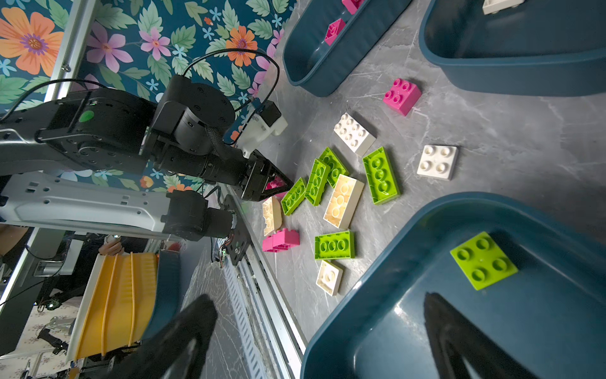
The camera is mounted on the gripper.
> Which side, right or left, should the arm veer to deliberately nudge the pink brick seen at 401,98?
Right
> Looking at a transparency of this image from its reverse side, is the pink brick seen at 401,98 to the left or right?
Left
